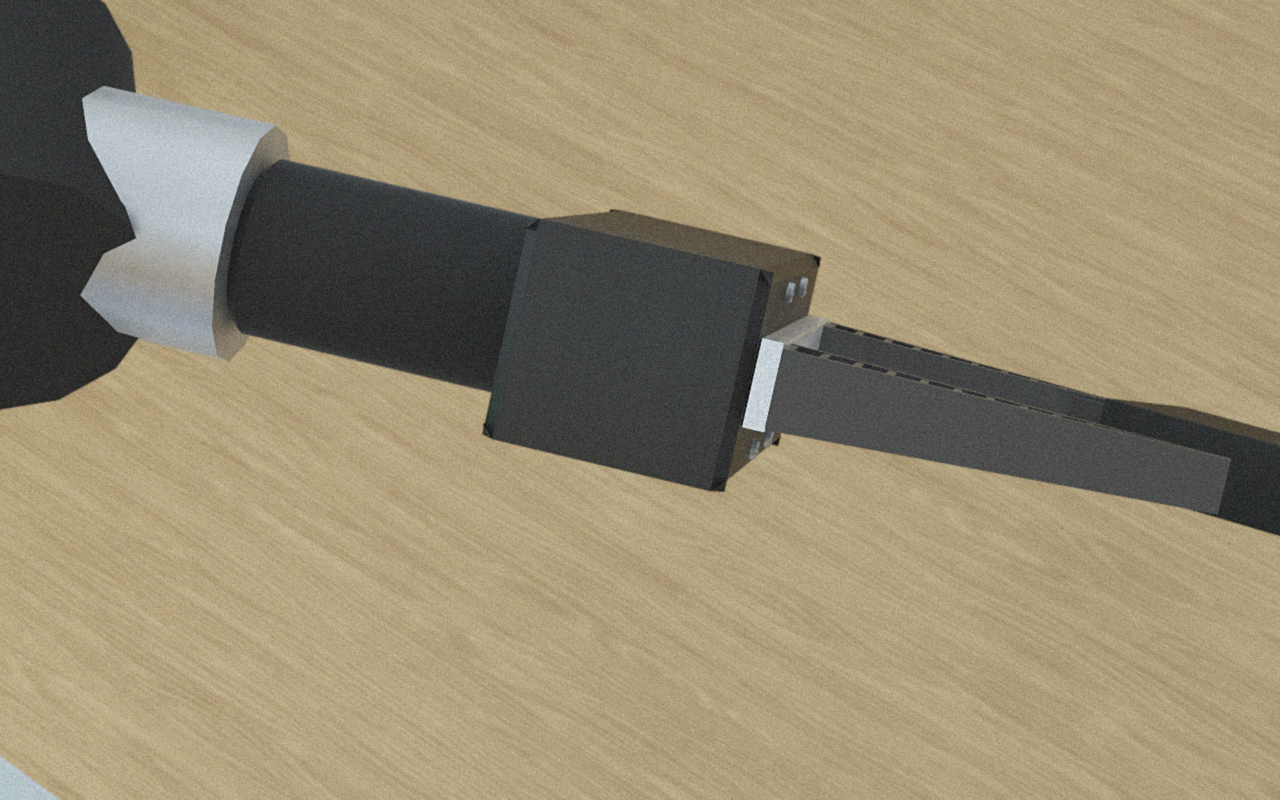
<question>What's the distance to pixel (789, 336) from the camera position in m? Reply in plain English.</question>
<answer>Its depth is about 0.79 metres.</answer>
<question>What's the depth to pixel (431, 209) in m? Reply in plain English.</question>
<answer>0.82 metres.</answer>
<question>If I drew a straight line from pixel (807, 785) to pixel (1221, 639), how long would it be in m? Reply in plain English.</question>
<answer>They're about 0.29 metres apart.</answer>
<question>Who's farther from the camera here, pixel (835, 353) or pixel (1221, 639)? Reply in plain English.</question>
<answer>Pixel (1221, 639), it's more distant.</answer>
<question>What's the distance between pixel (1076, 379) and pixel (386, 455) in m? Reply in plain English.</question>
<answer>About 0.48 metres, straight-line.</answer>
<question>What distance is pixel (1076, 379) from the camera at in m? Reply in plain English.</question>
<answer>The depth is 2.34 metres.</answer>
<question>please estimate depth for pixel (386, 455)
In m, please. Reply in plain English.</question>
<answer>Roughly 2.32 metres.</answer>
